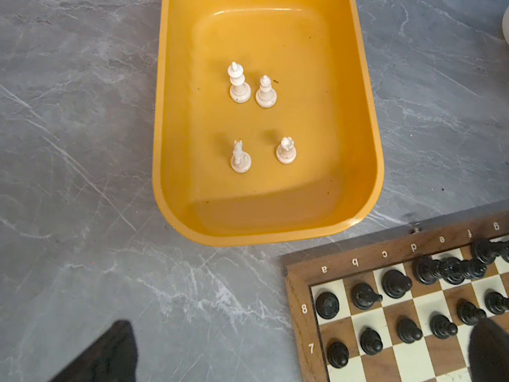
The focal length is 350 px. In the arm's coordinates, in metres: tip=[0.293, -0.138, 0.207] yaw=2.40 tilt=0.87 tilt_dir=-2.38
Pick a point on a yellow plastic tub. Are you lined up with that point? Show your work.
Yellow plastic tub: pixel (260, 8)
Where the gripper would land if lowered straight down: (279, 315)
Gap right in the image ≈ -0.026 m
Gap up in the image ≈ 0.273 m
Image right, in the arm's axes = (cos(yaw), sin(yaw)) = (cos(2.40), sin(2.40)) = (-0.737, 0.675)
Image up, in the arm's axes = (-sin(yaw), cos(yaw)) = (-0.675, -0.737)
Move = gap right × image right + gap up × image up = -0.026 × (-0.737, 0.675) + 0.273 × (-0.675, -0.737) = (-0.165, -0.219) m
Target = tip + move = (0.293, -0.138) + (-0.165, -0.219) = (0.128, -0.357) m
Distance to move = √((-0.165)² + (-0.219)²) = 0.274 m
Lined up (within 0.02 m)? 0.274 ≥ 0.02, so no
